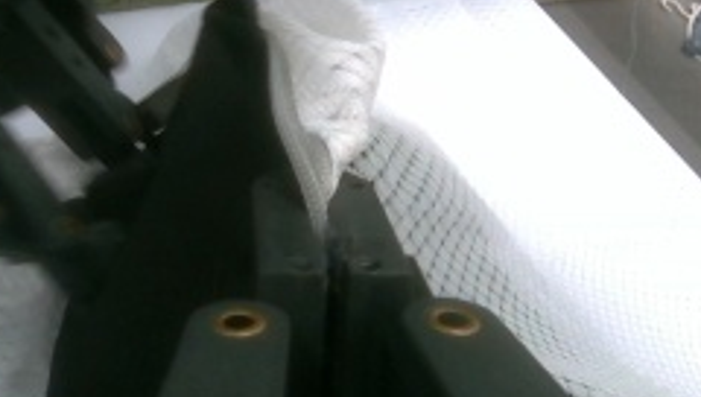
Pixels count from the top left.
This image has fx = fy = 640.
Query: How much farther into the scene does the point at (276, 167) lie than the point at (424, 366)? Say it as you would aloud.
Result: forty-eight millimetres
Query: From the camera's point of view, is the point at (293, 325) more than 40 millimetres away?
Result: yes
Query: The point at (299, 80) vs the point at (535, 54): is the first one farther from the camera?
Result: no
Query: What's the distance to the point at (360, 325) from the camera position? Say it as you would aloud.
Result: eighty-one millimetres
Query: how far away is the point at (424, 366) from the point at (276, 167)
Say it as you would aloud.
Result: fifty-seven millimetres
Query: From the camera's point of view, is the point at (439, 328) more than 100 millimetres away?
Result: no
